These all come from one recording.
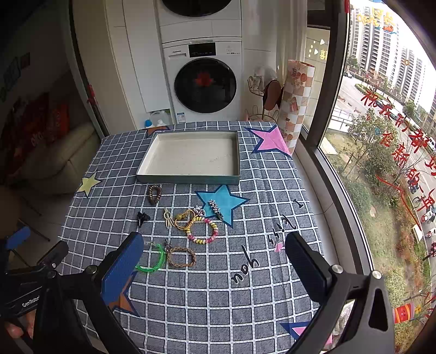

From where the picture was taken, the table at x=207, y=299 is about 0.269 m away.
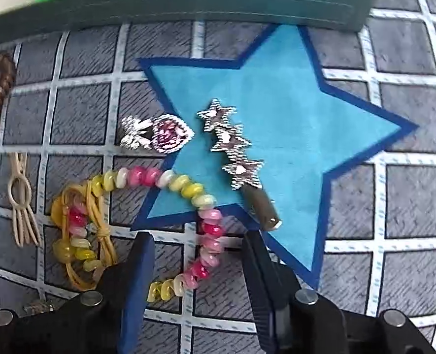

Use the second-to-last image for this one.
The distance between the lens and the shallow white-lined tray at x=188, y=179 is 0.434 m.
